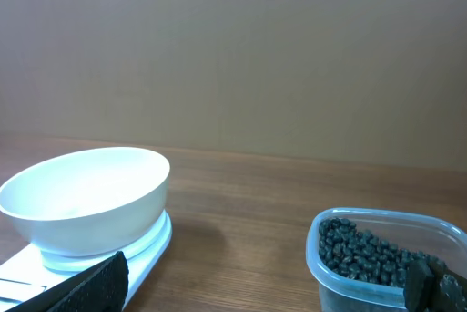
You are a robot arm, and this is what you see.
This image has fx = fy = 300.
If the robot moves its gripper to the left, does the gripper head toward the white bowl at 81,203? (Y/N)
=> Y
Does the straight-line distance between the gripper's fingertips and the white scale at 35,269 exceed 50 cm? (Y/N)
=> N
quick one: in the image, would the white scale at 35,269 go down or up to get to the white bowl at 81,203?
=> up
